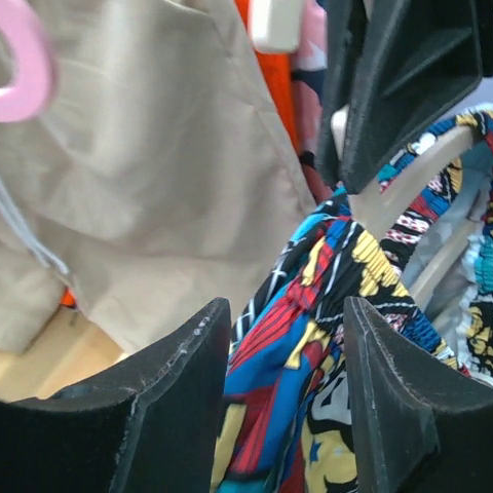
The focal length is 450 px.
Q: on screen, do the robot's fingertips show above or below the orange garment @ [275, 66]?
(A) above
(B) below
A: (B)
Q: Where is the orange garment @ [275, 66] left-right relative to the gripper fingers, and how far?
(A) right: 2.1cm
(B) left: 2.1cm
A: (B)
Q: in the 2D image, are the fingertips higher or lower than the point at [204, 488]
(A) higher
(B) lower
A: (A)
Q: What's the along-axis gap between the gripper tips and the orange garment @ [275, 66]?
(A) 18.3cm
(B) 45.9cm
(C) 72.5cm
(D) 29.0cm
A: (D)
